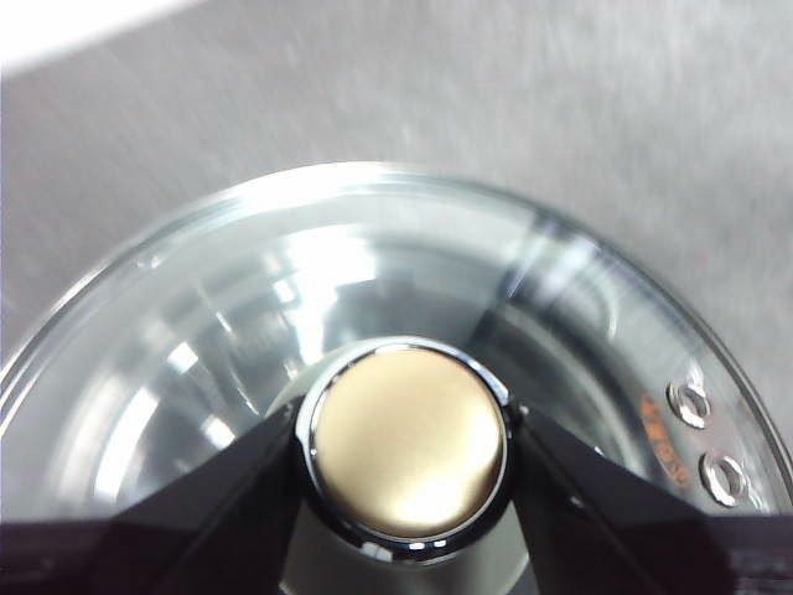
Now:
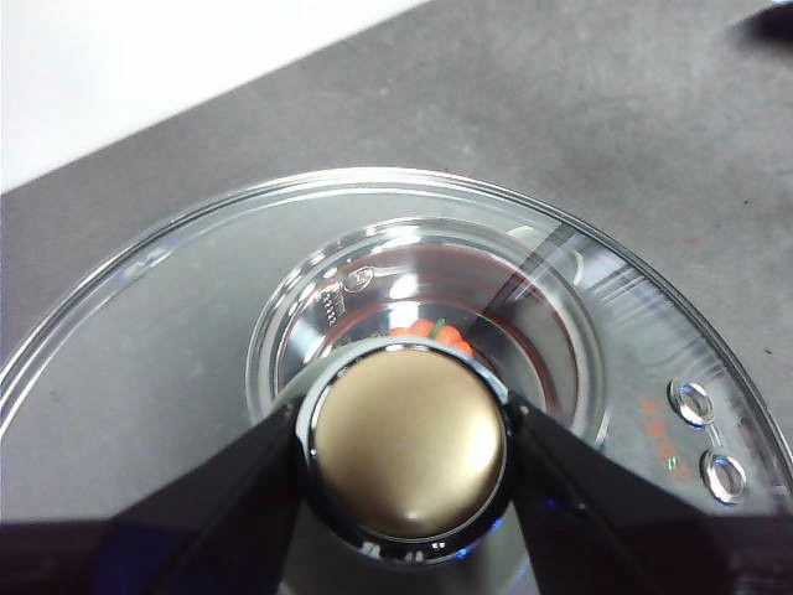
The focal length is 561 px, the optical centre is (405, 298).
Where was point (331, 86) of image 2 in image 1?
[219, 43]
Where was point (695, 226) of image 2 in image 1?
[700, 237]
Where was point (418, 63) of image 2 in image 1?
[336, 19]
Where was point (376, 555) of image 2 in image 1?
moved
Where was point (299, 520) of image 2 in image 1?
moved
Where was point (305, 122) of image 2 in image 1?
[182, 90]
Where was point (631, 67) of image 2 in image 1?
[599, 37]
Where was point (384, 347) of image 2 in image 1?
moved
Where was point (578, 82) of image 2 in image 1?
[538, 52]
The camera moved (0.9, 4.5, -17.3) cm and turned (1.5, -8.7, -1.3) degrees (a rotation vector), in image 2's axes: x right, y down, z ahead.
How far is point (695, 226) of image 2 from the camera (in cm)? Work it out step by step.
Match in image 1: (700, 237)
Lens distortion: small
With the camera's turn undone = (700, 237) rotated by (-1.5, 8.7, 1.3) degrees = (820, 255)
Parallax in x = 820 − 695 = 125 px
Pixels from centre = 820 − 405 = 415 px
Depth = (focal length × move right − pixels from centre × move ahead) / parallax = (561 × 0.9 − 415 × (-17.3)) / 125 = (504.9 − (-7179.5)) / 125 = 7684.4 / 125 = 61.5 cm
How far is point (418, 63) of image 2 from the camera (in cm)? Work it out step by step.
Match in image 1: (336, 19)
Lens distortion: small
With the camera's turn undone = (336, 19) rotated by (-1.5, 8.7, 1.3) degrees = (428, 38)
Parallax in y = 38 − 63 = -25 px
Pixels from centre = 38 − 298 = -260 px
Depth = (focal length × move down − pixels from centre × move ahead) / parallax = (561 × 4.5 − (-260) × (-17.3)) / (-25) = (2524.5 − 4498) / (-25) = -1973.5 / (-25) = 78.9 cm
